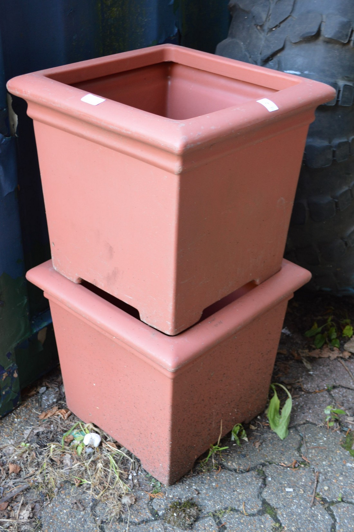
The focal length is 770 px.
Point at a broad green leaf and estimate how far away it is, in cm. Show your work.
Pixel: (278, 415)
Opposite edges: (278, 383), (280, 439)
Size in pixels = √((280 - 278)² + (439 - 383)²) = 56 px
Actual size ≈ 12.8 cm
Depth = focal length · actual size / size in pixels = 770 · 12.8 / 56 = 176.0 cm
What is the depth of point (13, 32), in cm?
150.8
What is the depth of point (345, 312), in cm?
214.2
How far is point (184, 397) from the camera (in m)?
1.533
